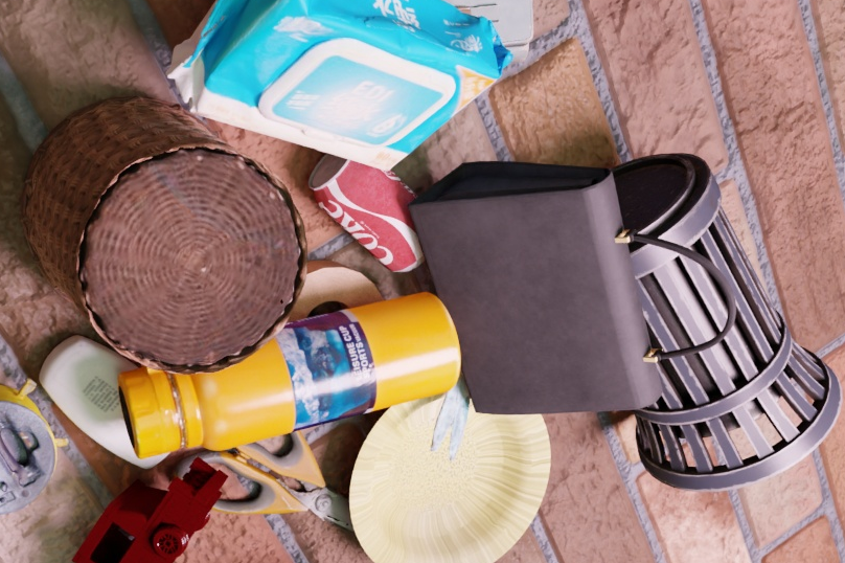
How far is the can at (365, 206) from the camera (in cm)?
69.9
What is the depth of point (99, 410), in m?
0.677
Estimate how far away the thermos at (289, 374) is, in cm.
67.4
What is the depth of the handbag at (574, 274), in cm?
65.0
